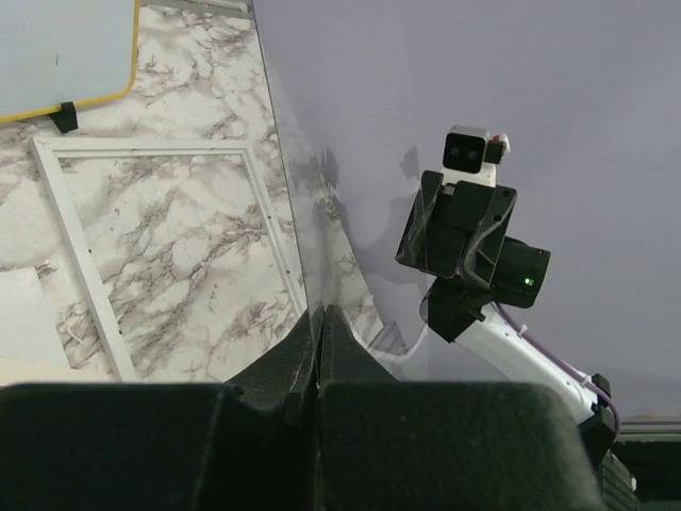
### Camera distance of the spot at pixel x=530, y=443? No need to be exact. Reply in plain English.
Estimated at 30 mm.

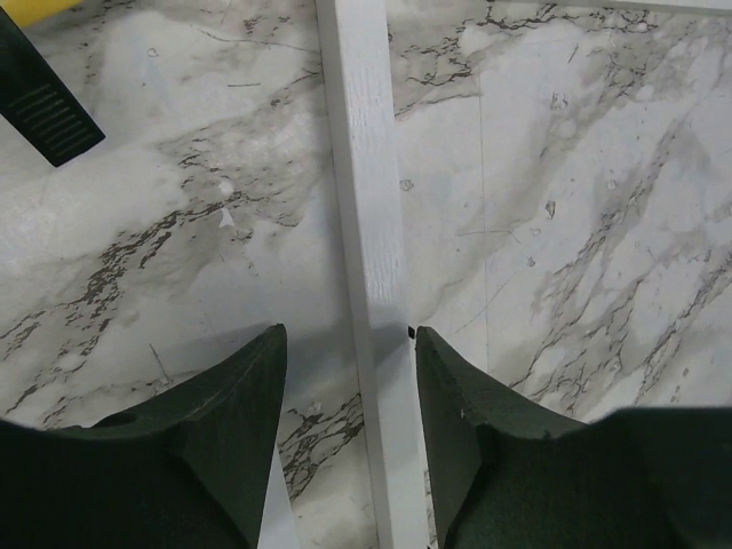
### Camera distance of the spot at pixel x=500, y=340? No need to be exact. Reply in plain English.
Estimated at 200 mm.

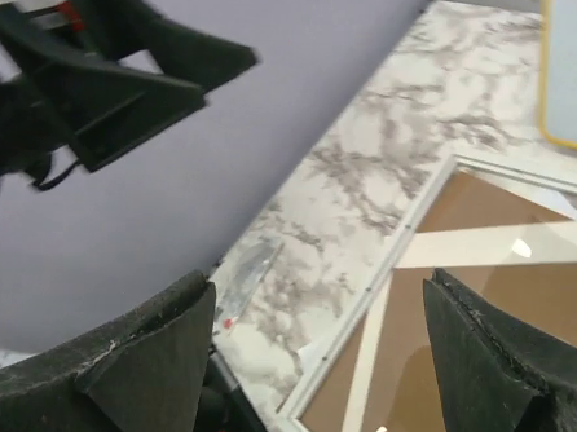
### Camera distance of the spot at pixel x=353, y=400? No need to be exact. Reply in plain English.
Estimated at 605 mm.

